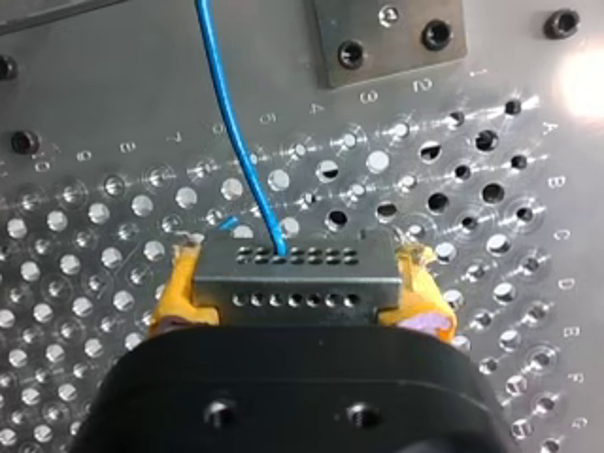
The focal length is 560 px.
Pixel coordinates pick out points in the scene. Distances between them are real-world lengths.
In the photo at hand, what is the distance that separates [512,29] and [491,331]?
0.116m

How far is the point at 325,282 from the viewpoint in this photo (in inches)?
4.79

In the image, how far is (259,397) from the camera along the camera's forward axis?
7.4 cm

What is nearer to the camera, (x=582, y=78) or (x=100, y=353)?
(x=582, y=78)

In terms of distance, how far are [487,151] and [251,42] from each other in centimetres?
9.9

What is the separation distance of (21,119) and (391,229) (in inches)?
6.35

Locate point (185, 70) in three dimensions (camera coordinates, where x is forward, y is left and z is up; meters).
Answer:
(0.224, 0.046, 0.062)

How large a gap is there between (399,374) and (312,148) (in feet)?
0.507

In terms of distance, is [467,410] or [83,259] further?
[83,259]

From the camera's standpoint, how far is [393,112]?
0.709ft

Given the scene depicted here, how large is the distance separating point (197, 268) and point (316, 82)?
0.381ft

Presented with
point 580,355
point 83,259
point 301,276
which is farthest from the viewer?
point 83,259

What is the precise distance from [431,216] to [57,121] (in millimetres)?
159

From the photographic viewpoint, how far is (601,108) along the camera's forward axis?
0.206m

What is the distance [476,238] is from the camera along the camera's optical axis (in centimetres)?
22.3

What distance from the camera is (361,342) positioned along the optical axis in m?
0.083

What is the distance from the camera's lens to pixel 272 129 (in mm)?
224

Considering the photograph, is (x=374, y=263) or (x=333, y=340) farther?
(x=374, y=263)

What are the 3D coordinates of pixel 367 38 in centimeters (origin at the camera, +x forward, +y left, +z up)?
(20.7, -2.4, 6.8)

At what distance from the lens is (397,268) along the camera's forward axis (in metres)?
0.124

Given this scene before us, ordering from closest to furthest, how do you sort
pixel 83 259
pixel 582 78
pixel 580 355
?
pixel 582 78 < pixel 580 355 < pixel 83 259

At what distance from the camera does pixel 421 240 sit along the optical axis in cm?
22.6

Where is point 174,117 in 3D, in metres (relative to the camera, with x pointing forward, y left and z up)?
(0.229, 0.052, 0.044)
